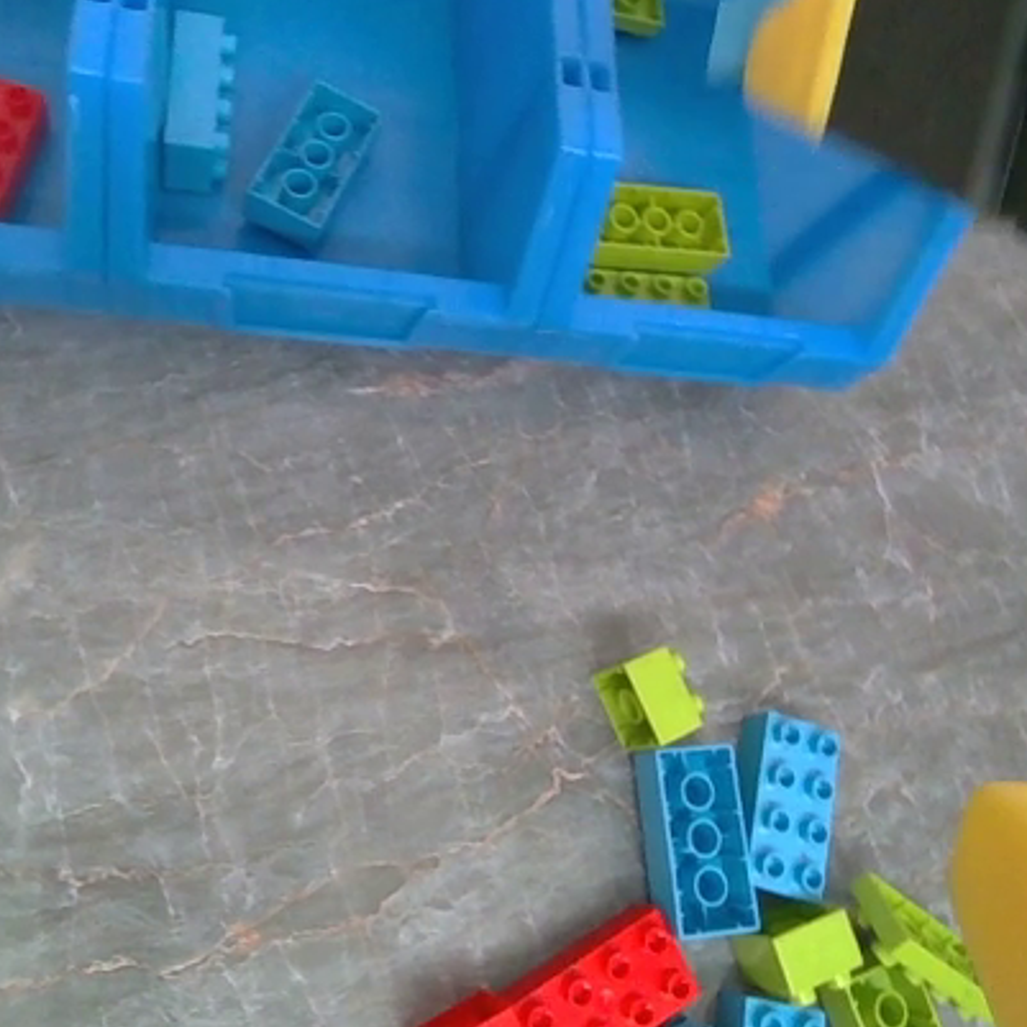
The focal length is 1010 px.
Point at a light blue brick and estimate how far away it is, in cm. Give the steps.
Pixel: (692, 825)
Edges: (643, 850), (744, 834)
Apparent size = √((744 - 643)² + (850 - 834)²) = 102 px
Physical size ≈ 3.8 cm
Distance from the camera = focal length × physical size / apparent size = 1010 × 3.8 / 102 = 37.6 cm
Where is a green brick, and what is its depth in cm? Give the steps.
Pixel: (651, 708)
Edges: (635, 658), (669, 744)
Apparent size = √((669 - 635)² + (744 - 658)²) = 92 px
Physical size ≈ 3.2 cm
Distance from the camera = focal length × physical size / apparent size = 1010 × 3.2 / 92 = 35.1 cm
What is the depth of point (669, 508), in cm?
42.4
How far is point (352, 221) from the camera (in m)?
0.43
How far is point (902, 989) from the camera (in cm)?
36.1
